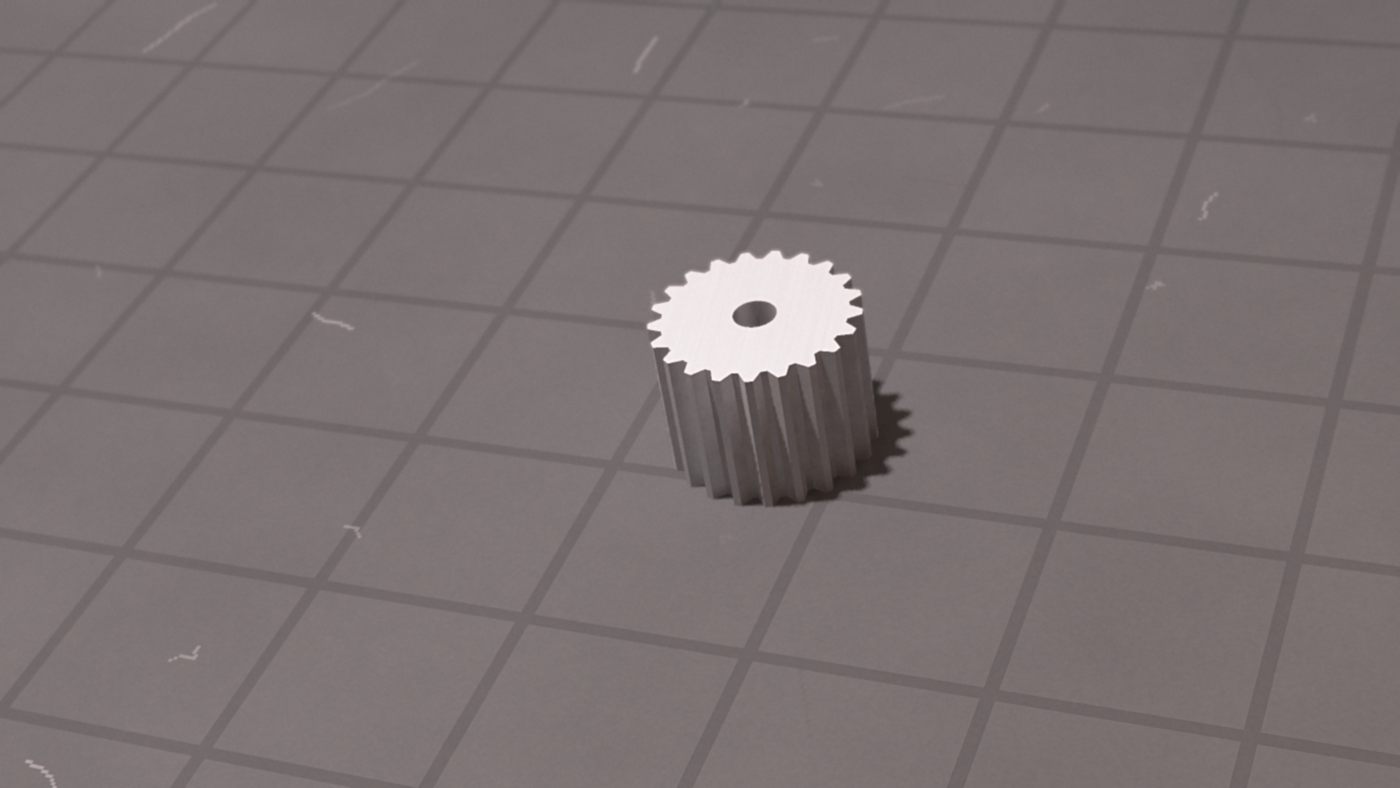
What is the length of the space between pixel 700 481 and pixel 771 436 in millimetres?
15

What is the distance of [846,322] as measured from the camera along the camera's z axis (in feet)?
1.00

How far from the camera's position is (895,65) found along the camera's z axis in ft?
1.29

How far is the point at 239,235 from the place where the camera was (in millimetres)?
381

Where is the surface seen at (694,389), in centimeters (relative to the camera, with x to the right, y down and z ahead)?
(-0.1, -0.1, 30.1)

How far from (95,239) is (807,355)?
0.15m

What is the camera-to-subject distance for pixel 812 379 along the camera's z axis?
298 millimetres

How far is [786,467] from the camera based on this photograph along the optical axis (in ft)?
1.01

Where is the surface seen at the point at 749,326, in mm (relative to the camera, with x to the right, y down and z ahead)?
(7, -9, 312)

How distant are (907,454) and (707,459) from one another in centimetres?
2.8

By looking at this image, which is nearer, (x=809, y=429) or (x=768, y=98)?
(x=809, y=429)

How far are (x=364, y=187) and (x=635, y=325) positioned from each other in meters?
0.07

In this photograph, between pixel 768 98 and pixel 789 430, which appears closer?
pixel 789 430

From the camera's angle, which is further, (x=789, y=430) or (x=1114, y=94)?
(x=1114, y=94)

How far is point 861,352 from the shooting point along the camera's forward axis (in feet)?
1.01

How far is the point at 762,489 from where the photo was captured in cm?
30.8

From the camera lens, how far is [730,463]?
0.31 metres
